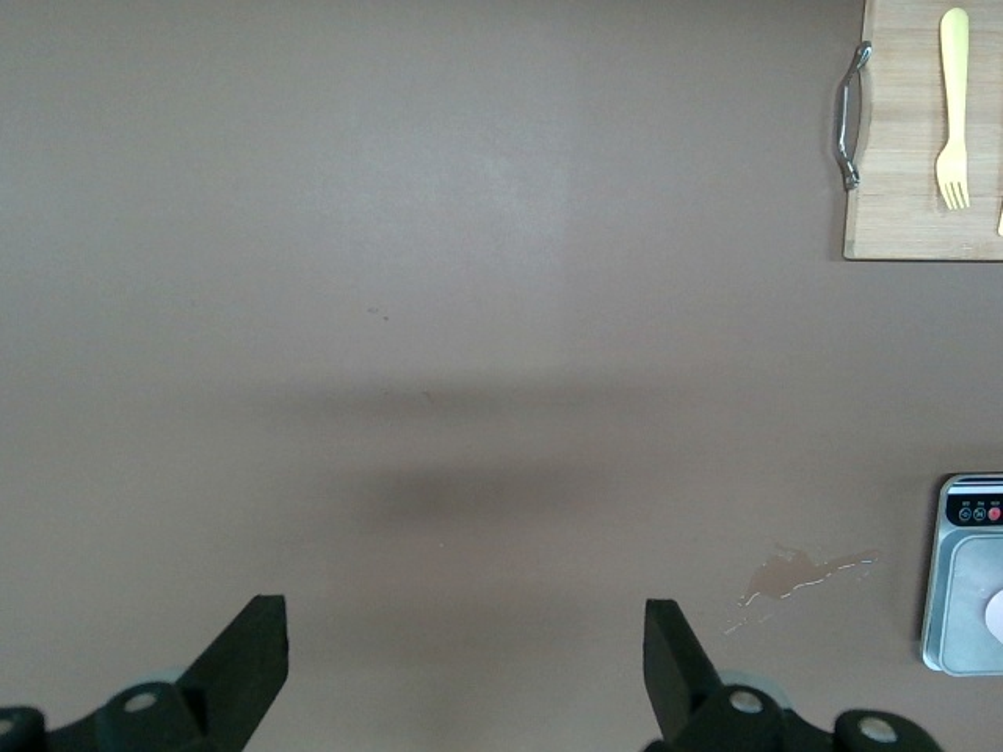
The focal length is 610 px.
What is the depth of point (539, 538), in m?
0.569
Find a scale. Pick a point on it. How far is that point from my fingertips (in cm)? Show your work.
Where the fingertips would meet: pixel (468, 612), depth: about 16.4 cm
Scale: pixel (963, 619), depth: about 57.4 cm
Ahead = object depth - fingertip depth = 57.4 - 16.4 = 41.0 cm
Right of the fingertips: about 44.6 cm
Down from the fingertips: about 16.4 cm
Distance = sqrt(ahead^2 + right^2 + down^2) = sqrt(41.0^2 + 44.6^2 + 16.4^2) = 62.8 cm
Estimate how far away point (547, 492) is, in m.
0.561
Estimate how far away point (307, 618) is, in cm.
57.0
